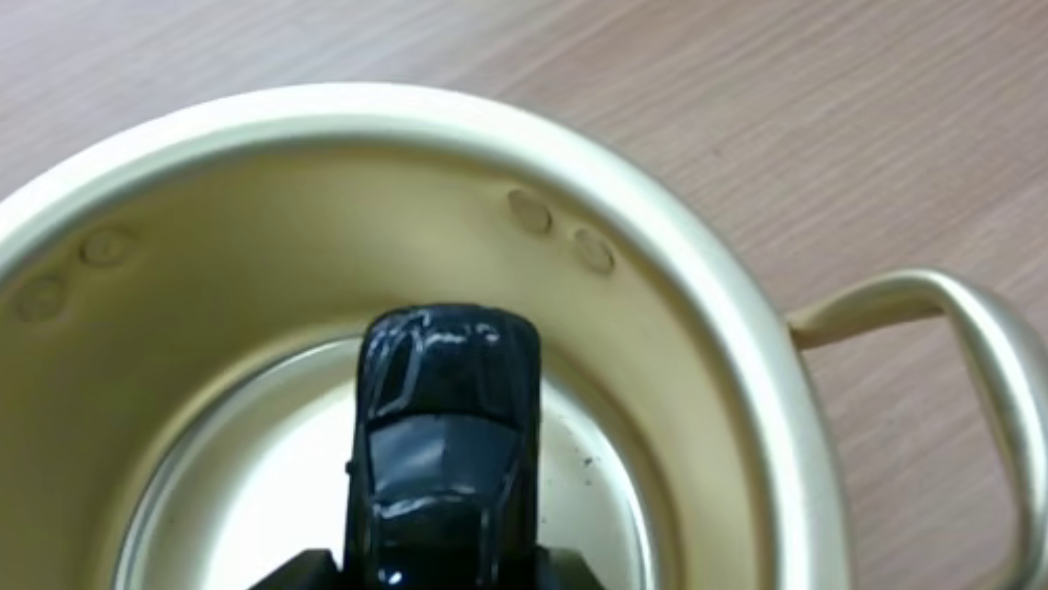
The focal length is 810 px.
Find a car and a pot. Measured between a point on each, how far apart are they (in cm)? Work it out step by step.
Car: at (442, 547), depth ≈ 10.7 cm
Pot: at (712, 398), depth ≈ 12.7 cm
Gap across the image ≈ 4.4 cm
Depth gap = 12.7 − 10.7 = 2.0 cm
Straight-line distance = √(gap across the image² + depth gap²) = √(4.4² + 2.0²) = 4.8 cm
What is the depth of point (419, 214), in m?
0.152
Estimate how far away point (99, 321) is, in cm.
15.6
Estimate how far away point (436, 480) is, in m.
0.109
